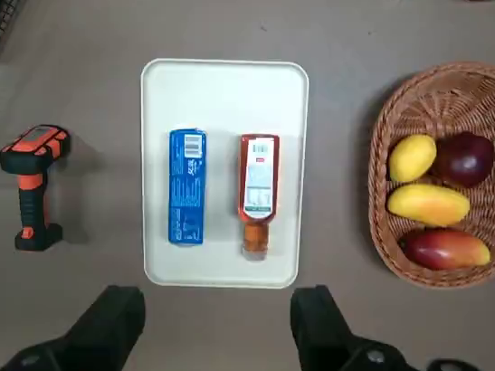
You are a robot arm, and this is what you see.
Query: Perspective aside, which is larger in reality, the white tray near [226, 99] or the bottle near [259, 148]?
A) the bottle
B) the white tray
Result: B
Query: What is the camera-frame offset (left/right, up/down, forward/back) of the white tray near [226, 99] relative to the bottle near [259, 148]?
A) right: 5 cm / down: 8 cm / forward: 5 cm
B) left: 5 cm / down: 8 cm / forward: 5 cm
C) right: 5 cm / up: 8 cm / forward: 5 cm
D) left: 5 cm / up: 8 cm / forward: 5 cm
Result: D
